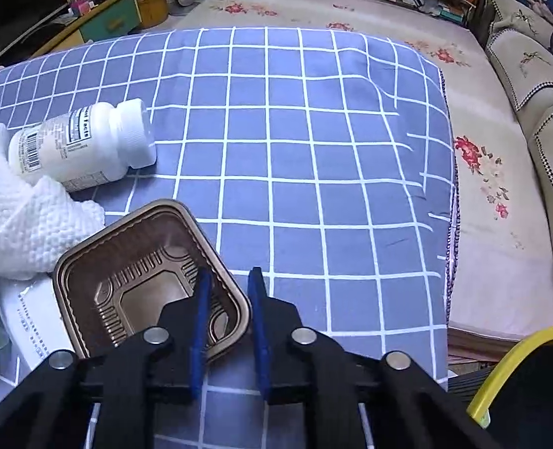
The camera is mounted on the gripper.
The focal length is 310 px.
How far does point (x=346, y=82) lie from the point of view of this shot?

19.1 cm

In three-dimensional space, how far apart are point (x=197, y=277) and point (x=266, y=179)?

7.5 cm

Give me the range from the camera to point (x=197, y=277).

10.6 cm

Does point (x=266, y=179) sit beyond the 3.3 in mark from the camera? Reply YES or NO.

YES

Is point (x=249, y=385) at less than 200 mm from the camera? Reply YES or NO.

YES

